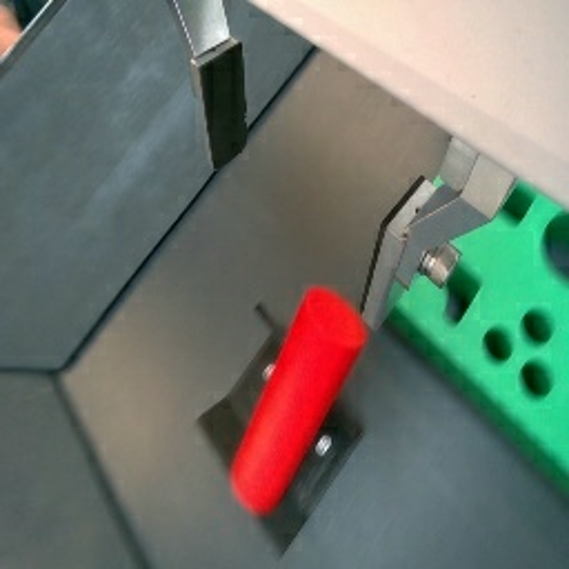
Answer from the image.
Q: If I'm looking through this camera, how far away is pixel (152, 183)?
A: Pixel (152, 183) sits about 41.8 centimetres away.
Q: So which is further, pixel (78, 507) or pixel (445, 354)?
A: Pixel (78, 507) is the farther one.
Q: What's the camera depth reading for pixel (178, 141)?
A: 41.9 centimetres.
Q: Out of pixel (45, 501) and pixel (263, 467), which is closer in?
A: Pixel (263, 467) sits closer.
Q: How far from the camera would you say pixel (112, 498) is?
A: Approximately 37.4 centimetres.
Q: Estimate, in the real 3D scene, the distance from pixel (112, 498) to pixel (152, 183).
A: Estimated: 27.2 centimetres.
